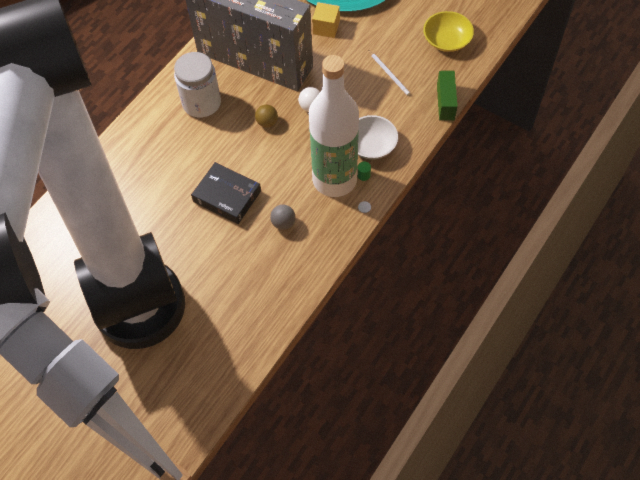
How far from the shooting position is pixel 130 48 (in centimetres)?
244.3

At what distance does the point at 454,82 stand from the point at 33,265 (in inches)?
33.64

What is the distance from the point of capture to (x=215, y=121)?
1.534 m

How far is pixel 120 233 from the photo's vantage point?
1163 millimetres

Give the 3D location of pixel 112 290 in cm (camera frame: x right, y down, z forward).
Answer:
(-29.3, 7.1, 122.5)

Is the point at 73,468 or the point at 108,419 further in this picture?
the point at 73,468

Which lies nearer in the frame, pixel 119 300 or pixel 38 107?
pixel 38 107

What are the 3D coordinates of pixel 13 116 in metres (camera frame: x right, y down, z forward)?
(-0.319, -0.129, 0.902)

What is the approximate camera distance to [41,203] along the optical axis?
146.3 cm

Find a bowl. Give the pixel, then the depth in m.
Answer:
(448, 31), 1.612 m

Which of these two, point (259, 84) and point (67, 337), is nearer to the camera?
point (67, 337)

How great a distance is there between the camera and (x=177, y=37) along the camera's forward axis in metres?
2.458

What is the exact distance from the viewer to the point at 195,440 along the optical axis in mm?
1268

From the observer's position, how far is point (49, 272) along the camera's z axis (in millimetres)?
1402

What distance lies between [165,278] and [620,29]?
172.6cm

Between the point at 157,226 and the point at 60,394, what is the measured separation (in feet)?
2.015

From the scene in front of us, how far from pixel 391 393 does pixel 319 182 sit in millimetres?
705

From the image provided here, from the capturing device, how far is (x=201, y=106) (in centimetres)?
150.4
